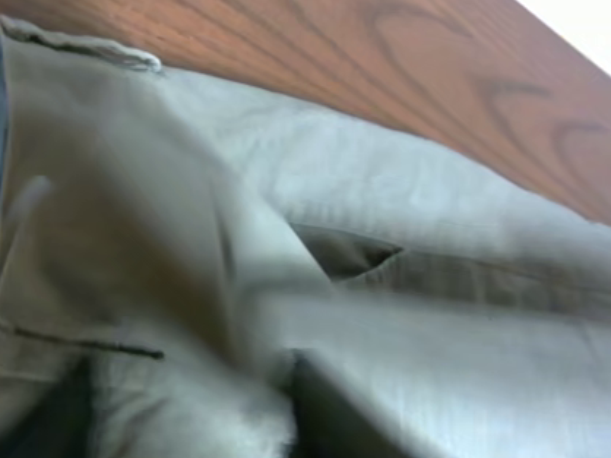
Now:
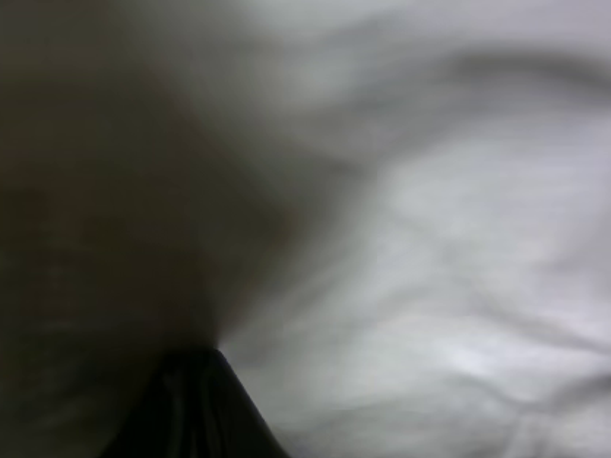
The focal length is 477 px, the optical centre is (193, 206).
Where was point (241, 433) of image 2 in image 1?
on the gripper
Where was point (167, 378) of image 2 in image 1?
on the gripper
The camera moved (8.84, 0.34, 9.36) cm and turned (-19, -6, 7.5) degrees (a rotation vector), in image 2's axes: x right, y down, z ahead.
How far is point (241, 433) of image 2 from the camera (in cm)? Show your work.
Same point in image 1: it moves with the camera, so can't triangulate
Estimated depth ≈ 6.1 cm
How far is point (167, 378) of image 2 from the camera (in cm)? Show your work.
Same point in image 1: it moves with the camera, so can't triangulate
Estimated depth ≈ 7.9 cm
